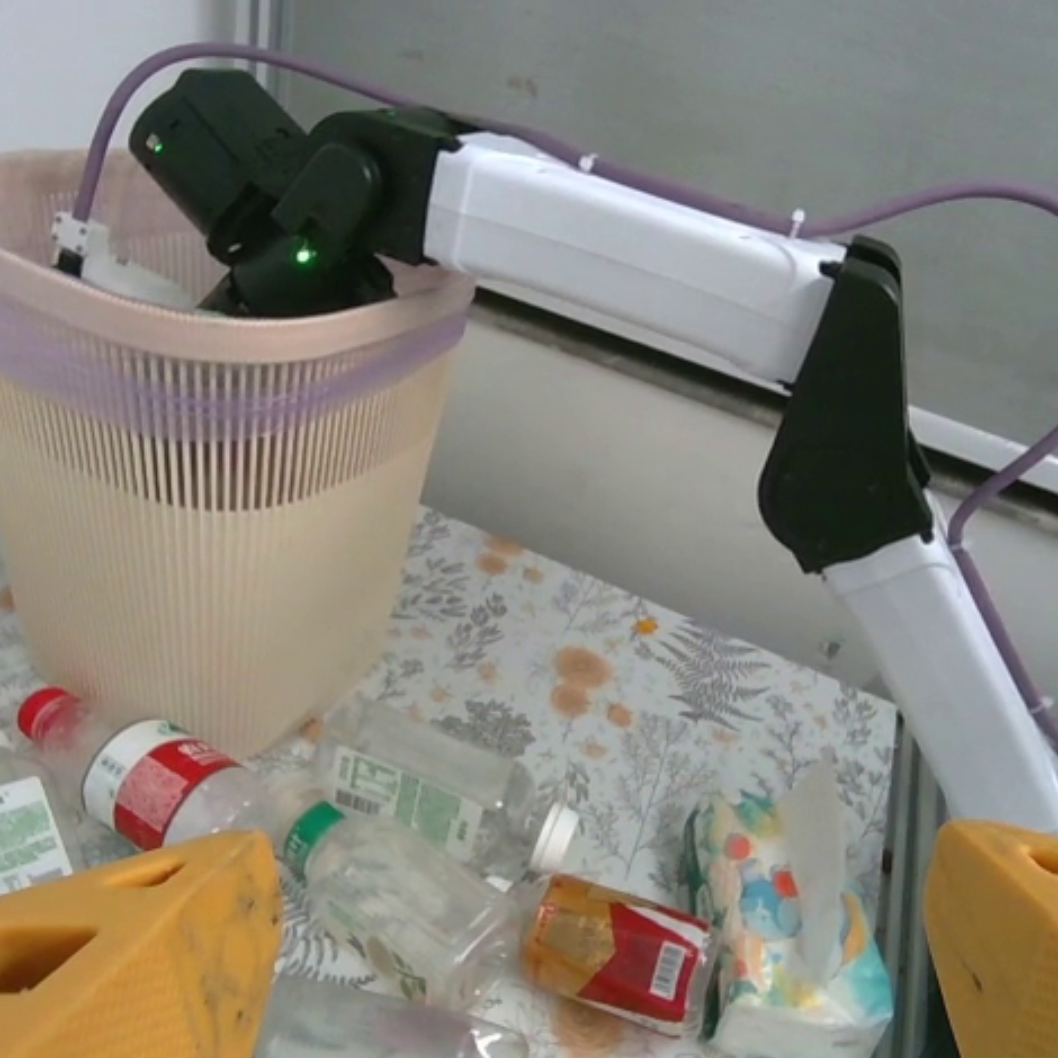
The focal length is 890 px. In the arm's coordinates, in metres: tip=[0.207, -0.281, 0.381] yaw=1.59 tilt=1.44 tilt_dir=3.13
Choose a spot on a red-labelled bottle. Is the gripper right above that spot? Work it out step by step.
Red-labelled bottle: pixel (617, 948)
Going straight down, the gripper lands: below the picture
Gap right in the picture ~ 0.081 m
Gap up in the picture ~ 0.201 m
Picture right, in the arm's axes = (cos(yaw), sin(yaw)) = (cos(1.59), sin(1.59)) = (-0.019, 1.000)
Picture up, in the arm's axes = (-sin(yaw), cos(yaw)) = (-1.000, -0.019)
Move = gap right * picture right + gap up * picture up = 0.081 * (-0.019, 1.000) + 0.201 * (-1.000, -0.019) = (-0.203, 0.077) m
Goal = tip + move = (0.207, -0.281) + (-0.203, 0.077) = (0.004, -0.204) m
Length of the move = sqrt((-0.203)**2 + 0.077**2) = 0.217 m
Lined up (within 0.02 m)? 0.217 >= 0.02, so no
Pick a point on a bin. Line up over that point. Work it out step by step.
Bin: pixel (192, 518)
Going straight down, the gripper lands: below the picture
Gap right in the picture ~ -0.164 m
Gap up in the picture ~ 0.310 m
Picture right, in the arm's axes = (cos(yaw), sin(yaw)) = (cos(1.59), sin(1.59)) = (-0.019, 1.000)
Picture up, in the arm's axes = (-sin(yaw), cos(yaw)) = (-1.000, -0.019)
Move = gap right * picture right + gap up * picture up = -0.164 * (-0.019, 1.000) + 0.310 * (-1.000, -0.019) = (-0.307, -0.170) m
Goal = tip + move = (0.207, -0.281) + (-0.307, -0.170) = (-0.100, -0.451) m
Length of the move = sqrt((-0.307)**2 + (-0.170)**2) = 0.351 m
Lined up before the move (within 0.02 m)? 0.351 >= 0.02, so no
